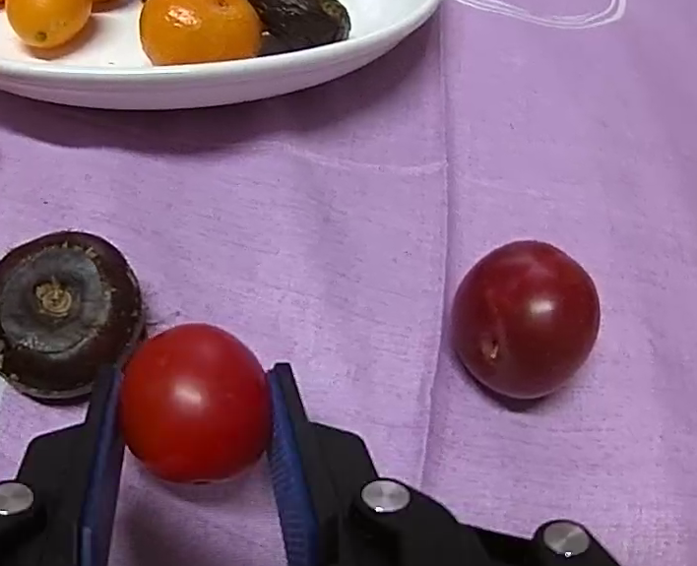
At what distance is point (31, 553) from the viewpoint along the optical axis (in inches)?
2.57

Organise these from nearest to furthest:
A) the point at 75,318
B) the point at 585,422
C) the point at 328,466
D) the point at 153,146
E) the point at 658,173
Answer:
1. the point at 328,466
2. the point at 75,318
3. the point at 585,422
4. the point at 153,146
5. the point at 658,173

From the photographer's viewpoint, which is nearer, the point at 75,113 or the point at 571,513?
the point at 571,513

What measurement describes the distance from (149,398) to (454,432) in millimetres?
81

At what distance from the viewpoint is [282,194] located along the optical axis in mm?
189

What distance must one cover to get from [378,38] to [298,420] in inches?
5.57

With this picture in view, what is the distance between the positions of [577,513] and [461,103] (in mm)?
156

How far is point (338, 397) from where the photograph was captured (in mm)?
152

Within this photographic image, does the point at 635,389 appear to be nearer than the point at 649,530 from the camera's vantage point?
No

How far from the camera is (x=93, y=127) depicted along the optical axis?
7.66 inches

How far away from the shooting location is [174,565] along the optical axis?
0.119 meters

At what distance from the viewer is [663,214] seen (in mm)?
207

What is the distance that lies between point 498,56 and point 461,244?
114 mm

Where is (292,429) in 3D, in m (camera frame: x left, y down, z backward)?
(0.008, 0.024, -0.098)

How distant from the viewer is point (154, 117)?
0.201m

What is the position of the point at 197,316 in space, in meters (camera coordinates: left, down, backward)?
(0.040, 0.009, -0.158)

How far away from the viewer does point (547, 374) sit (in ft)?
0.463

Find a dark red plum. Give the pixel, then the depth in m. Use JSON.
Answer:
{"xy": [524, 319], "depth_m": 0.139}
